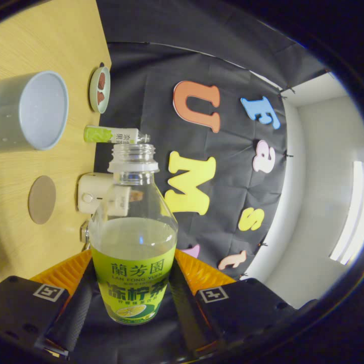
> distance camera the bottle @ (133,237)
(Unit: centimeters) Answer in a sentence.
It's roughly 8.6 cm from the lens.
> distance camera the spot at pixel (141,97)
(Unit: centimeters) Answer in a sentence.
It's roughly 66.1 cm from the lens.
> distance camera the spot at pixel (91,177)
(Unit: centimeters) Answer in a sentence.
It's roughly 41.3 cm from the lens.
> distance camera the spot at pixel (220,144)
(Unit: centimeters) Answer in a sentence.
It's roughly 90.0 cm from the lens.
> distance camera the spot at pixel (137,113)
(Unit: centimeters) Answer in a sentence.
It's roughly 67.4 cm from the lens.
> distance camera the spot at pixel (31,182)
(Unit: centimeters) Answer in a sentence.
It's roughly 19.1 cm from the lens.
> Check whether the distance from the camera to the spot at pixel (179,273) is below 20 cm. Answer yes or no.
Yes.
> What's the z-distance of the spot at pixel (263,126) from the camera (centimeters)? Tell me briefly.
Estimated at 101.5 cm.
